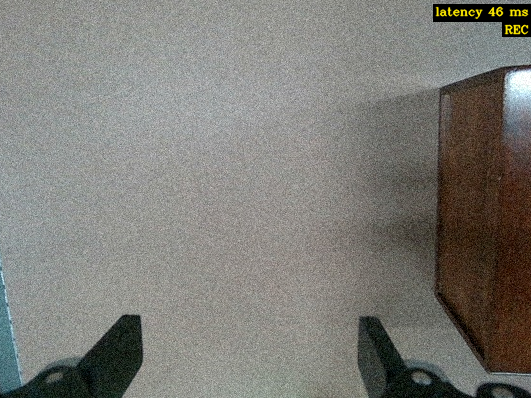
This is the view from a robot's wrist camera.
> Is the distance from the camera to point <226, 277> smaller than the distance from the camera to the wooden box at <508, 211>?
No.
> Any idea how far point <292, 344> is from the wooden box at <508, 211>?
44.5 cm.
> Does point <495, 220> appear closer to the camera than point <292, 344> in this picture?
Yes.
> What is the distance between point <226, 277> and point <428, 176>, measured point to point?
39.0 cm.
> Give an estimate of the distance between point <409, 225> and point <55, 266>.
66.5 cm.
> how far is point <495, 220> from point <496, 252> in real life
3.6 cm.
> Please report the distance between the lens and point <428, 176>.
59.1 cm.
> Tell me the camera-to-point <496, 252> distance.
39.6 cm.
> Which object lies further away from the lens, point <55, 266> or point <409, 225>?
Point <55, 266>.
